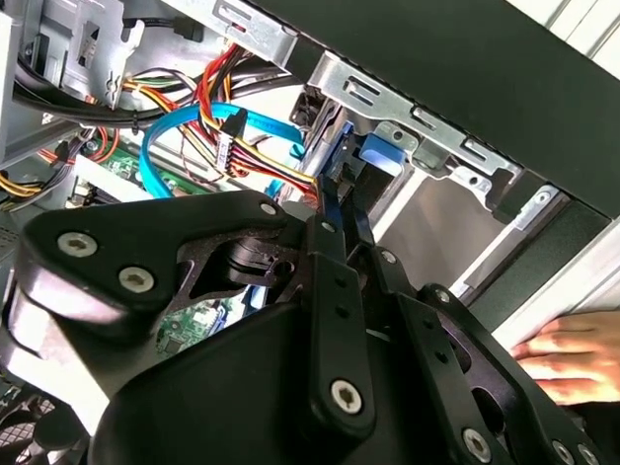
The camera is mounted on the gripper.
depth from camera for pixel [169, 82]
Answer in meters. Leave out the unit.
0.273
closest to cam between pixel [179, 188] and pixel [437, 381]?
pixel [437, 381]
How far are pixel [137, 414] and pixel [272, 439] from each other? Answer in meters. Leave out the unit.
0.021
